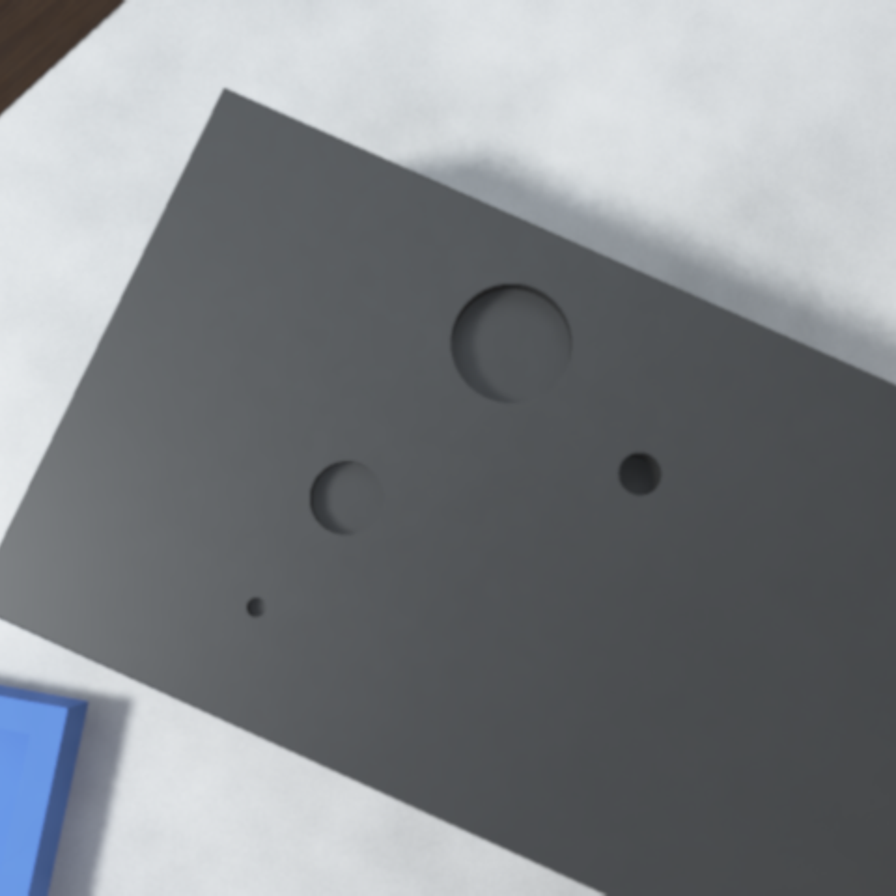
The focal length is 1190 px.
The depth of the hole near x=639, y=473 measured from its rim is 13 millimeters.
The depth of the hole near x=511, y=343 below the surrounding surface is 6 millimeters.
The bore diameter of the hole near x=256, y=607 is 4 millimeters.
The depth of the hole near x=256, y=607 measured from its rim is 3 millimeters.
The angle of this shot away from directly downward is 6°.
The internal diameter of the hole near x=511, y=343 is 27 millimeters.
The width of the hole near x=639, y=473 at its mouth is 9 millimeters.
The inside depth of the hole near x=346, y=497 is 4 millimeters.
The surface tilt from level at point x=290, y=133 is 0°.
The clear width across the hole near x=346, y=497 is 16 millimeters.
